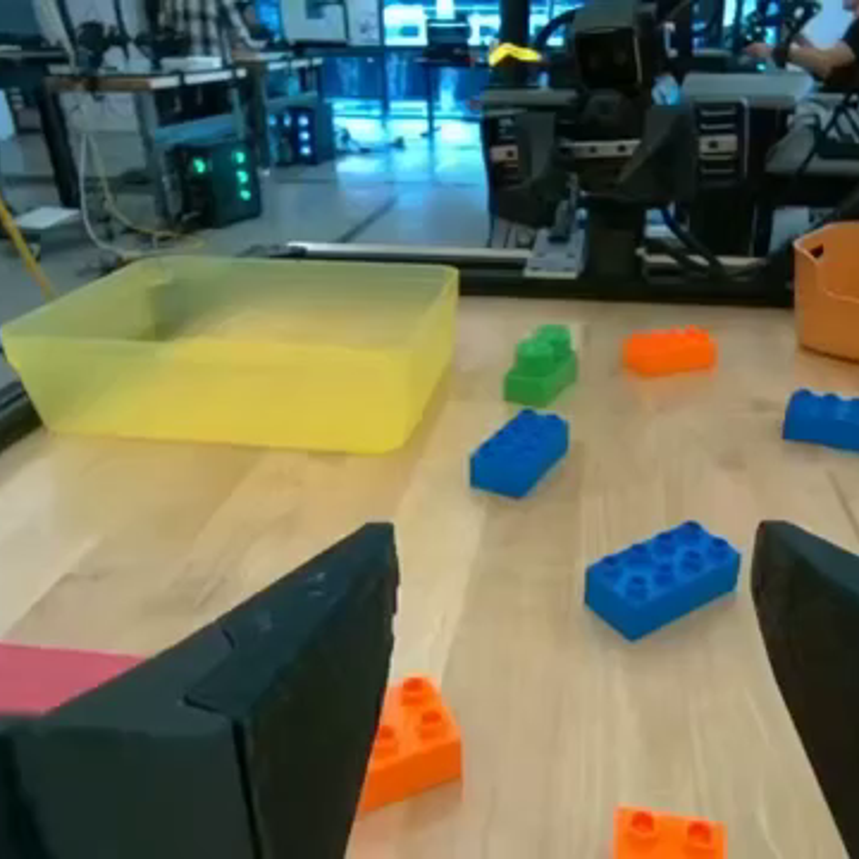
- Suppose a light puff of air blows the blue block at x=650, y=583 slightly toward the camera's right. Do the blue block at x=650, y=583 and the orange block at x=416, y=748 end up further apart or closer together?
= further apart
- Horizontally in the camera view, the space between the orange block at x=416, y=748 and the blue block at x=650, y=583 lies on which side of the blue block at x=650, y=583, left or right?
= left
